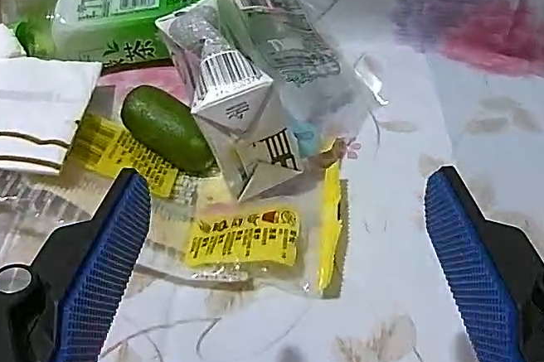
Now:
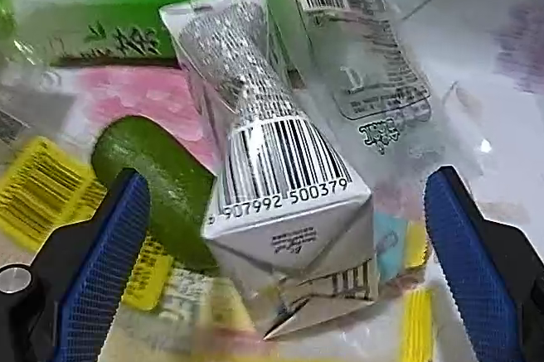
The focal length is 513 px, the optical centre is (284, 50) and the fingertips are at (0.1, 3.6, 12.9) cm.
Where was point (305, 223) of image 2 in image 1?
[242, 99]
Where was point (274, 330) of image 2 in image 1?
[242, 194]
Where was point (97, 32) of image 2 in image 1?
[112, 47]
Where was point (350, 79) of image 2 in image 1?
[274, 46]
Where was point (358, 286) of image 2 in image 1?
[285, 153]
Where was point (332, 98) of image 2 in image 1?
[263, 58]
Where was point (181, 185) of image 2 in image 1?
[178, 118]
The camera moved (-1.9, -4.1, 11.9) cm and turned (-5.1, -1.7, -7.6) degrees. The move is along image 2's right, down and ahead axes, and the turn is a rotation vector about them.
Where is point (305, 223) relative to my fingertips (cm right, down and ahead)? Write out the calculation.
Same point in image 1: (242, 99)
Lens distortion: small
With the camera's turn undone = (242, 99) rotated by (5.1, 1.7, 7.6) degrees = (254, 48)
Disparity in y = 48 - 223 = -175 px
Pixels from centre = 48 - 50 = -2 px
Depth = (focal length · move down - pixels from centre · move ahead) / disparity = (513 · (-4.1) - (-2) · 11.9) / (-175) = (-2103.3 - (-23.8)) / (-175) = -2079.5 / (-175) = 11.9 cm
Right of the camera ≈ 0.5 cm
Down from the camera ≈ 4.2 cm
From the fingertips = (right, down, depth) - fingertips = (0.5, 4.2, 11.9) - (0.1, 3.6, 12.9) = (0.4, 0.6, -1.0) cm
Would the fingertips close on that exact spot? yes
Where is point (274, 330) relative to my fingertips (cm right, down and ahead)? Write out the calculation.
Same point in image 1: (242, 194)
Lens distortion: too large to triangulate
Depth by eye ≈ 14.4 cm
Right of the camera ≈ -0.3 cm
Down from the camera ≈ 8.8 cm
From the fingertips = (right, down, depth) - fingertips = (-0.3, 8.8, 14.4) - (0.1, 3.6, 12.9) = (-0.4, 5.2, 1.5) cm
Would the fingertips close on that exact spot? no
